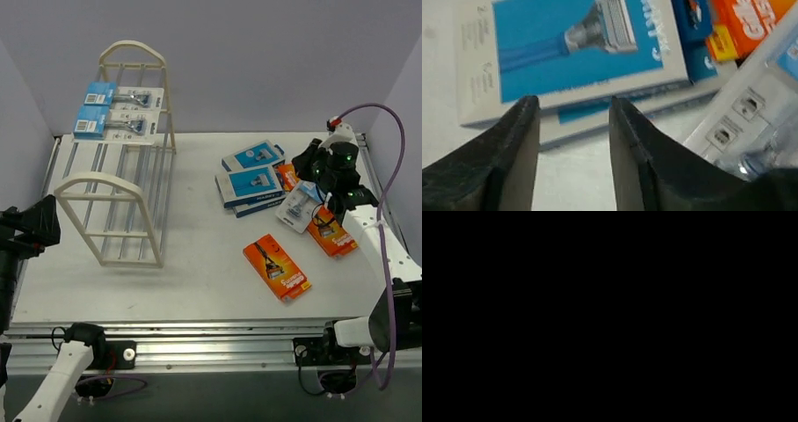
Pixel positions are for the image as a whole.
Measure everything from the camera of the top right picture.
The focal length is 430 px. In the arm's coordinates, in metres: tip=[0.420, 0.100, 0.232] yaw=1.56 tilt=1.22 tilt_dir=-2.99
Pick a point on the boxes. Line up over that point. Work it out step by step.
Boxes: at (572, 29)
Spot straight below the gripper: (683, 146)
Gap right in the picture ≈ -0.068 m
Gap up in the picture ≈ 0.087 m
Picture right, in the arm's axes = (cos(yaw), sin(yaw)) = (cos(1.56), sin(1.56)) = (0.011, 1.000)
Picture up, in the arm's axes = (-sin(yaw), cos(yaw)) = (-1.000, 0.011)
Move = gap right × picture right + gap up × picture up = -0.068 × (0.011, 1.000) + 0.087 × (-1.000, 0.011) = (-0.088, -0.067) m
New position = tip + move = (0.420, 0.100) + (-0.088, -0.067) = (0.332, 0.033) m
Distance to move = √((-0.088)² + (-0.067)²) = 0.111 m
Already lined up (within 0.02 m)? 0.111 ≥ 0.02, so no
